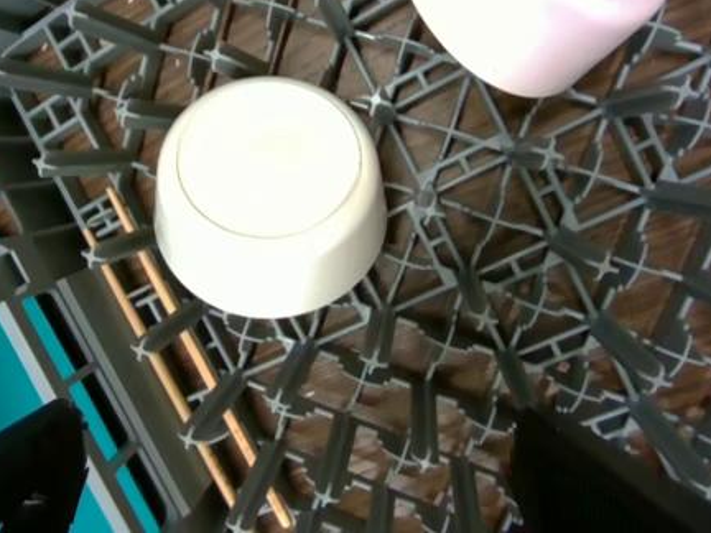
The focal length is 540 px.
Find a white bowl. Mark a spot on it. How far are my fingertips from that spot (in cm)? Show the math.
Where the fingertips would meet: at (295, 430), depth ≈ 9.5 cm
White bowl: at (270, 198), depth ≈ 22.5 cm
Forward = object depth - fingertip depth = 22.5 - 9.5 = 13.0 cm
Right of the fingertips ≈ -1.1 cm
Down from the fingertips ≈ -5.0 cm
Distance = √(forward² + right² + down²) = √(13.0² + (-1.1)² + (-5.0)²) = 14.0 cm
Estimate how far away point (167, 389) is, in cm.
34.5
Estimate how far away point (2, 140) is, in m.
0.322
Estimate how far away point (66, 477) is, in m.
0.088
